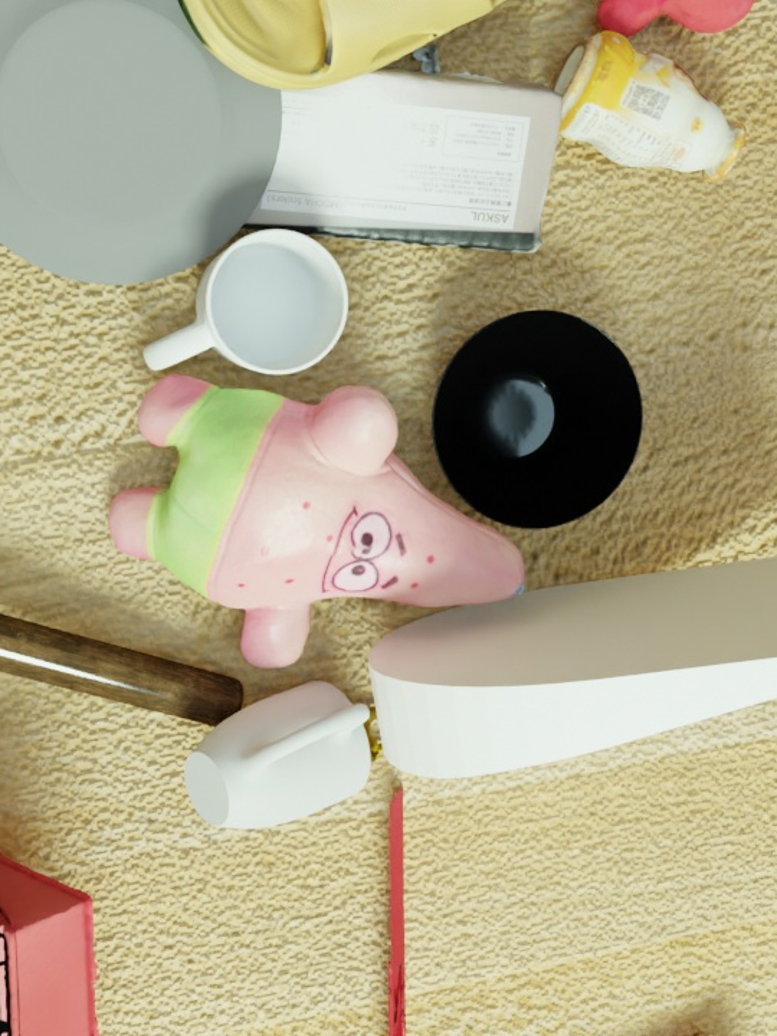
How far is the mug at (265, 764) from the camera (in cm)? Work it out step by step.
Opposite edges: (185, 786), (370, 715)
Actual size ≈ 11.1 cm
Size in the image = √((370 − 185)² + (786 − 715)²) = 198 px
Focal length ≈ 1320 px
Depth = focal length × actual size / size in the image = 1320 × 11.1 / 198 = 74.0 cm
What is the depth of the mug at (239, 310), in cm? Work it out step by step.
Opposite edges: (146, 346), (334, 346)
Actual size ≈ 10.3 cm
Size in the image = 334 − 146 = 188 px
Depth = focal length × actual size / size in the image = 1320 × 10.3 / 188 = 72.3 cm
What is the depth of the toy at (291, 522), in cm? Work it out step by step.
Opposite edges: (112, 543), (511, 543)
Actual size ≈ 22.2 cm
Size in the image = 511 − 112 = 399 px
Depth = focal length × actual size / size in the image = 1320 × 22.2 / 399 = 73.4 cm
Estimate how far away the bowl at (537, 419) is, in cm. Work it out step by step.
Opposite edges: (537, 310), (537, 529)
Actual size ≈ 12.8 cm
Size in the image = 529 − 310 = 219 px
Depth = focal length × actual size / size in the image = 1320 × 12.8 / 219 = 77.2 cm
